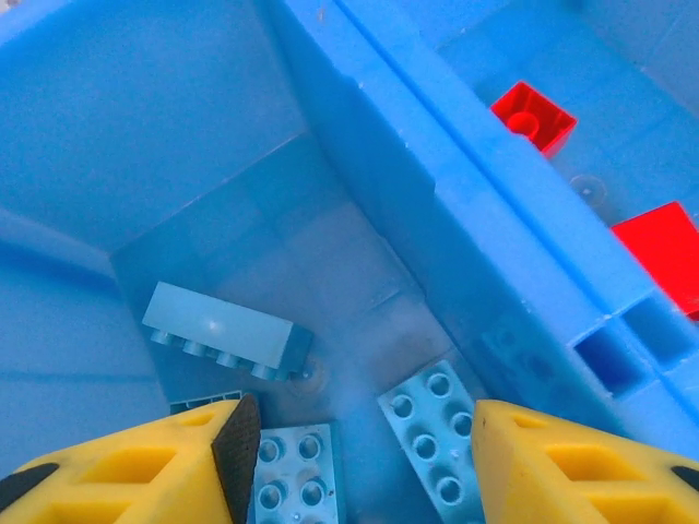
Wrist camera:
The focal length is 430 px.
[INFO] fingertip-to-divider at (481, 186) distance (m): 0.057
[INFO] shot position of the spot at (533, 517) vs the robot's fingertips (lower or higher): lower
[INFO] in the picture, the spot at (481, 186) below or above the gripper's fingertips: above
